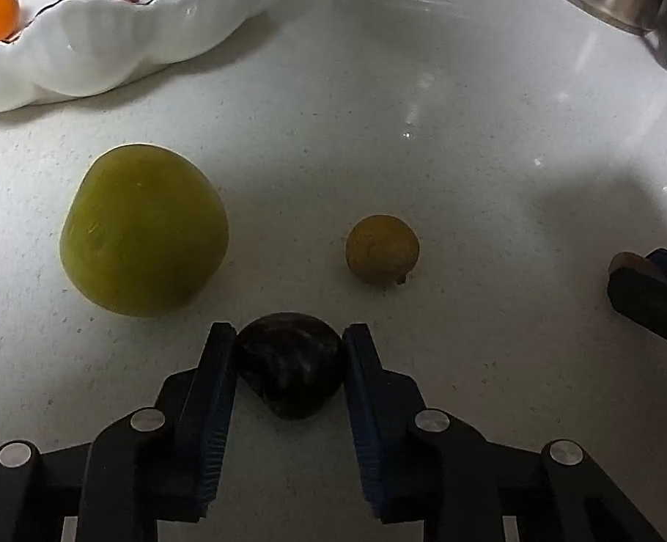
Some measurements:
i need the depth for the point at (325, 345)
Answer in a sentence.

The camera is 11.0 cm from the point at (325, 345).

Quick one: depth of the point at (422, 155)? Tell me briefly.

About 17.9 cm from the camera.

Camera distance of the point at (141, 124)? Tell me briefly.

Somewhere near 16.8 cm.

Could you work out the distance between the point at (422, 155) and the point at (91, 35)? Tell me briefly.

Just about 13.4 cm.

